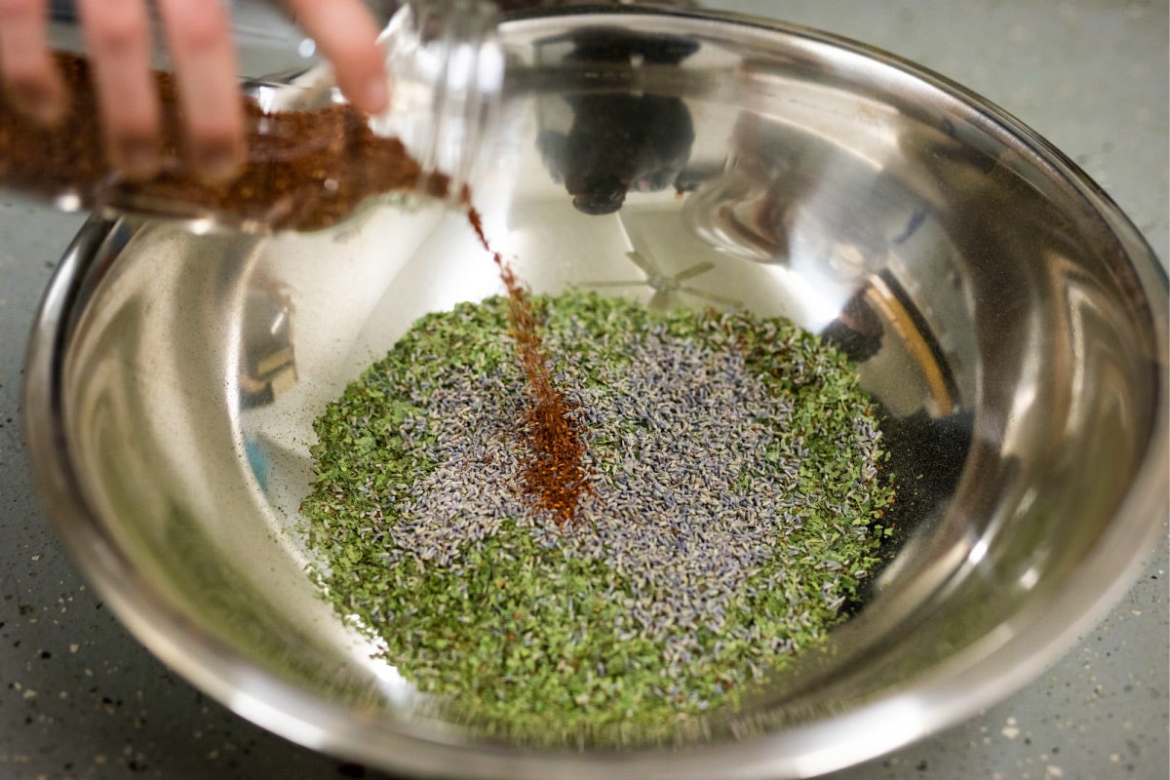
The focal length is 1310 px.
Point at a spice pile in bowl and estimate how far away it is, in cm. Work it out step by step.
Location: (639, 529)
Edges: (306, 529), (891, 487)
Apparent size = √((891 - 306)² + (529 - 487)²) = 587 px
True size ≈ 22.0 cm
Depth = focal length × true size / apparent size = 1310 × 22.0 / 587 = 49.1 cm
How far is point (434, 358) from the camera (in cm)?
53.7
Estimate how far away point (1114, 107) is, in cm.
67.9
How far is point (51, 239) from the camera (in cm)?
58.1
